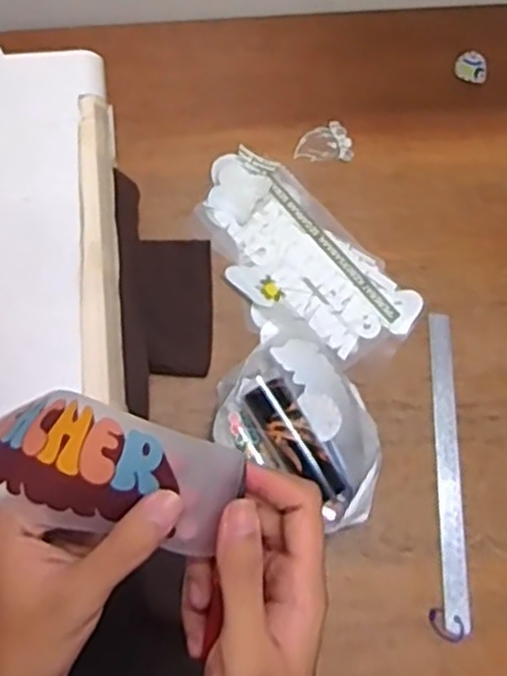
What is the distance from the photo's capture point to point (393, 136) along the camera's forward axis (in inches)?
39.67

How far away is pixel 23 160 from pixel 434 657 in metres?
0.66

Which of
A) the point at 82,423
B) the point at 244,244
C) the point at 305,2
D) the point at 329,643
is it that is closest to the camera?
the point at 82,423

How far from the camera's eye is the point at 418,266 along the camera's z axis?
953 mm

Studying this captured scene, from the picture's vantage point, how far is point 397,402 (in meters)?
0.90

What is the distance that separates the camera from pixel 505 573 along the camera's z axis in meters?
0.86

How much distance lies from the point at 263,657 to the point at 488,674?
22.36 inches

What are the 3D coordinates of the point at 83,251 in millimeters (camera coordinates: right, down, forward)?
(-172, -89, 714)

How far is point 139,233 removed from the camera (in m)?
0.90

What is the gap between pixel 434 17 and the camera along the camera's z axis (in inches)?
42.74

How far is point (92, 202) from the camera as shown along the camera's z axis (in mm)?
736

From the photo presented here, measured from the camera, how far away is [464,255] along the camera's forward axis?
0.96 meters

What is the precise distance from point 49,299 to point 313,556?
1.388 ft

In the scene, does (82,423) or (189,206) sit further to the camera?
(189,206)

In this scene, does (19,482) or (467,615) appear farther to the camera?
(467,615)

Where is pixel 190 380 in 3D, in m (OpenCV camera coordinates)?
(-0.076, 0.042, 0.872)

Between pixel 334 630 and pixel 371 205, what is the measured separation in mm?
496

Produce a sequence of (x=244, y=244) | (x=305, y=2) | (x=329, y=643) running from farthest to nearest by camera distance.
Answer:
1. (x=305, y=2)
2. (x=244, y=244)
3. (x=329, y=643)

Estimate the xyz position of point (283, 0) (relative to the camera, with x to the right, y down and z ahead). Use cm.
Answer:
(5.0, -53.0, 105.3)

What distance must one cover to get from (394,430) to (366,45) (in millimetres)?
569

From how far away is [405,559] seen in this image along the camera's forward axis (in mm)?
841

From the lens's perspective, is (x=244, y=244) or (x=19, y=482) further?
(x=244, y=244)

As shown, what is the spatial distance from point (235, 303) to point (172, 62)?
0.40 metres
